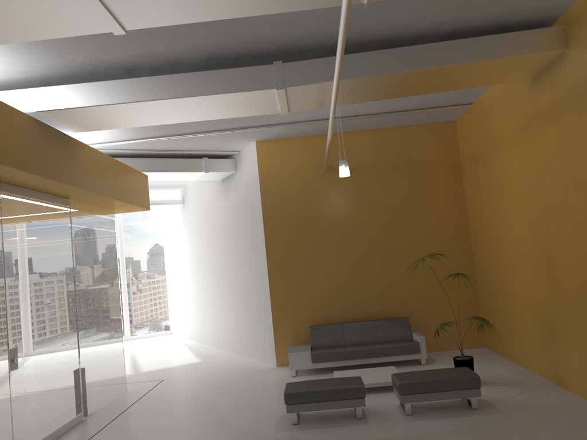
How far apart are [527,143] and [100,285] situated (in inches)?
275

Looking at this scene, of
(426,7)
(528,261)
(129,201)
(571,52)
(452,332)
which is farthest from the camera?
(452,332)

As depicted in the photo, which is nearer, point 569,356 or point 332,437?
point 332,437

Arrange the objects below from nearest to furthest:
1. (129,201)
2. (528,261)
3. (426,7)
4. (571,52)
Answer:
(426,7) → (571,52) → (528,261) → (129,201)

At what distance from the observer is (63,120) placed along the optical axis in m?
6.37

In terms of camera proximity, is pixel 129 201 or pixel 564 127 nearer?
pixel 564 127

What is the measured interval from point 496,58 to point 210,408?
237 inches

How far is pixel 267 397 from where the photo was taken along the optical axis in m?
7.73

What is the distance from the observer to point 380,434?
567 cm

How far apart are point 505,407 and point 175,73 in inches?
228

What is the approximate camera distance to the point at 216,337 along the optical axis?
512 inches

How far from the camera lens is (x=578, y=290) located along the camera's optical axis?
20.0 feet

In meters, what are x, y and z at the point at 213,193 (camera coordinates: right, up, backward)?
(-1.99, 0.66, -12.68)

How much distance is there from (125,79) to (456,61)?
383 centimetres

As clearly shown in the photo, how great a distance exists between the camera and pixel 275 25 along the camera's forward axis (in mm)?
5363

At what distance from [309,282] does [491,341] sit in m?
3.53

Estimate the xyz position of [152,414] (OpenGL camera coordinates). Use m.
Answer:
(-2.05, -2.83, -7.40)

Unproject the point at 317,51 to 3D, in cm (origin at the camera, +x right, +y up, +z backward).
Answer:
(29, 204, -614)

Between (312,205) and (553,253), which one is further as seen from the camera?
(312,205)

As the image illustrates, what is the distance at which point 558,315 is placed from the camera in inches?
262

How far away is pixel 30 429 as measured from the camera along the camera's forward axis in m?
6.13

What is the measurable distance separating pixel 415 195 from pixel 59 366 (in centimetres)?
691

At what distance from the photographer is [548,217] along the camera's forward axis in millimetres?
6639
